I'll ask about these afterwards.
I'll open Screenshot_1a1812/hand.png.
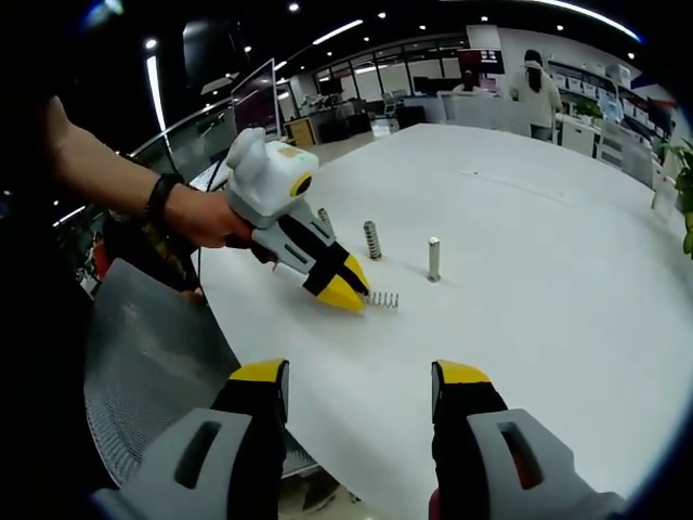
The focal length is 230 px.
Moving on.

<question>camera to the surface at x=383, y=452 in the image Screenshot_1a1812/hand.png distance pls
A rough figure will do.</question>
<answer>About 14 centimetres</answer>
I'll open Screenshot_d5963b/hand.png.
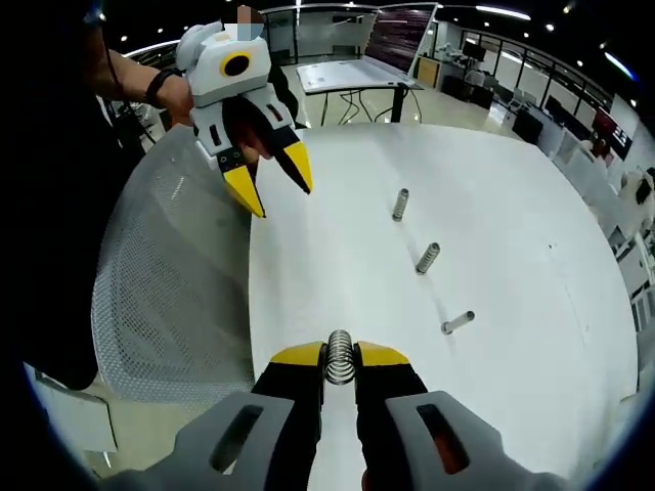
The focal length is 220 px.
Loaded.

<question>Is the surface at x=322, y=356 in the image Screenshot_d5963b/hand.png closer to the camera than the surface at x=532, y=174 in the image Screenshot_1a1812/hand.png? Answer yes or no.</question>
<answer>Yes</answer>
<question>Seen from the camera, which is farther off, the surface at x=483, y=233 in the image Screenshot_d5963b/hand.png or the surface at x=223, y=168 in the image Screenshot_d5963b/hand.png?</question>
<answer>The surface at x=483, y=233 in the image Screenshot_d5963b/hand.png</answer>
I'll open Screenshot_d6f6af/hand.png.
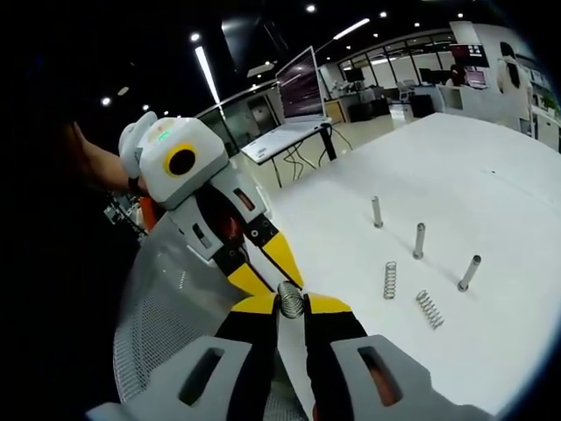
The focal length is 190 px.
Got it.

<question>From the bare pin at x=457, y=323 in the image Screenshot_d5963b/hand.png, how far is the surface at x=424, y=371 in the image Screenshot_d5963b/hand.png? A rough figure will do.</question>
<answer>About 7 centimetres</answer>
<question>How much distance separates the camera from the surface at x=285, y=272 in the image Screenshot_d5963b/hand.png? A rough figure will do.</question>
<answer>About 28 centimetres</answer>
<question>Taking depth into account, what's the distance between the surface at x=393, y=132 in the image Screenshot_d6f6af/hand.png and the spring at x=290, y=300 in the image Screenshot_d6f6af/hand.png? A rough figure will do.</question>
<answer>About 81 centimetres</answer>
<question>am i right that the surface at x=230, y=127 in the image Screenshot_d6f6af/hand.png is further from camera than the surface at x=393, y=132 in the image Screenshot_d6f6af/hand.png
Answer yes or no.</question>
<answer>Yes</answer>
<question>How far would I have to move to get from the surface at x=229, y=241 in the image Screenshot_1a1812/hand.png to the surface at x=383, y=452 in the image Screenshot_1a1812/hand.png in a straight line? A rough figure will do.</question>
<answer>About 25 centimetres</answer>
